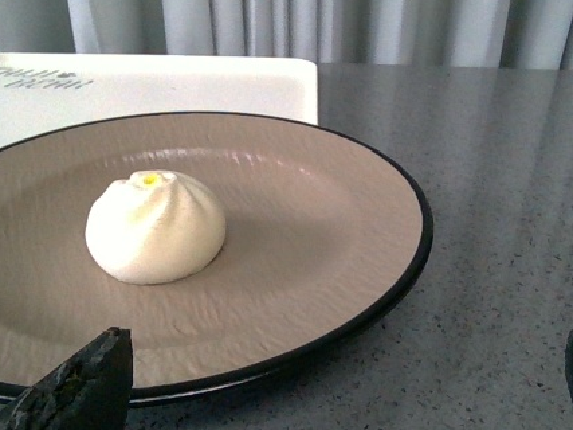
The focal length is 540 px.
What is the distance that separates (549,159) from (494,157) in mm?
42

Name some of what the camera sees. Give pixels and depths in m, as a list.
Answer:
- plate (307, 204): 0.272 m
- tray (94, 97): 0.526 m
- bun (156, 227): 0.212 m

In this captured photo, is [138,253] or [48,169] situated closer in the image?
[138,253]

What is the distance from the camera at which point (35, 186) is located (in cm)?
27.3

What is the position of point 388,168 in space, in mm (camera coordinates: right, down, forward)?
(50, -23, 262)

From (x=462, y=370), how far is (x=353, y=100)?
36.3cm

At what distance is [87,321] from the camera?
214 mm

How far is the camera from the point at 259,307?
0.220 metres

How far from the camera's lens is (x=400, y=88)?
1.857ft

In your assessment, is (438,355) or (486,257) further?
(486,257)

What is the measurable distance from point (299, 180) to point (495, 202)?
0.138 metres

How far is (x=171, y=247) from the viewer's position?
21.4 cm

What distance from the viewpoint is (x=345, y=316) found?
171 millimetres

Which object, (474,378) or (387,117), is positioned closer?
(474,378)

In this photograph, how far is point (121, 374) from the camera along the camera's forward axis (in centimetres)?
9.4

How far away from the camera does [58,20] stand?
2.224 feet

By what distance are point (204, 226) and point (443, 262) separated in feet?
0.430

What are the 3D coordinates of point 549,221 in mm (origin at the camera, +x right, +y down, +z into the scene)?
(159, 4, 318)
